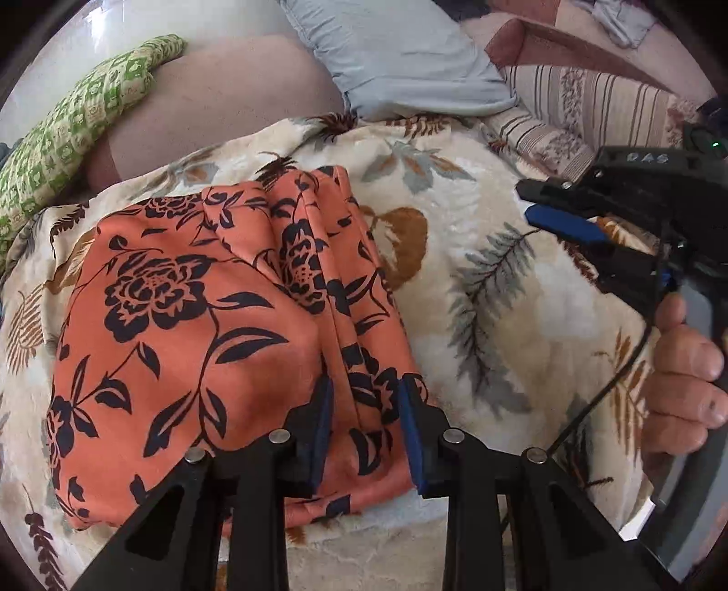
When the leaf-patterned blanket seen at (500, 296) and the orange garment seen at (191, 318) are compared by distance to the camera, the closer is the orange garment.
The spot at pixel (154, 330) sits 4.6 inches from the camera.
Comparing the spot at pixel (555, 135) with the spot at pixel (512, 277), the nearer to the camera is the spot at pixel (512, 277).
